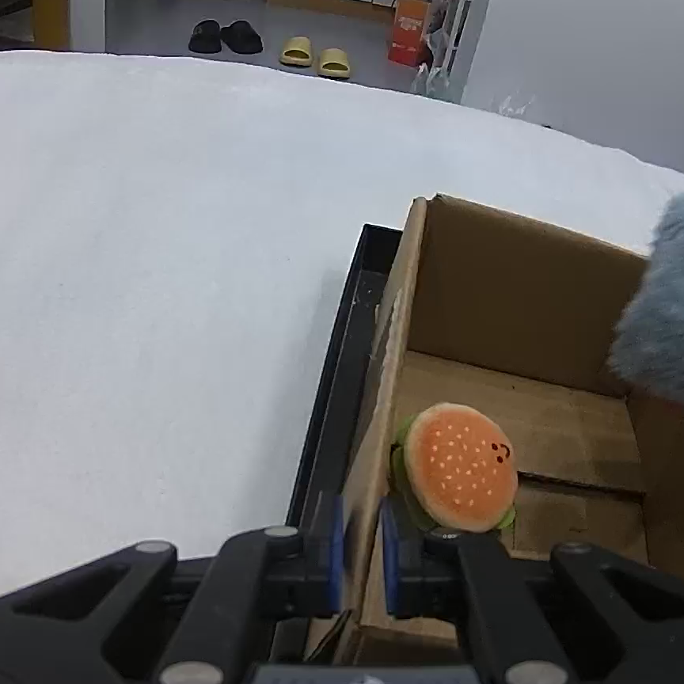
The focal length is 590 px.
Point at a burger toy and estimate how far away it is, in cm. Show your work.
Position in the image: (460, 466)
Endpoints: (405, 473), (514, 462)
Apparent size = sqrt((514 - 405)**2 + (473 - 462)**2) = 110 px
True size ~ 4.8 cm
Depth = focal length * true size / apparent size = 590 * 4.8 / 110 = 25.7 cm
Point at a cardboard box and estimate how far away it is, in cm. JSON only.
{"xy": [569, 393], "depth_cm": 32.0}
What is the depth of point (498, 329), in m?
0.306
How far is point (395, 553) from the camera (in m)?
0.105
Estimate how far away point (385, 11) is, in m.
2.359
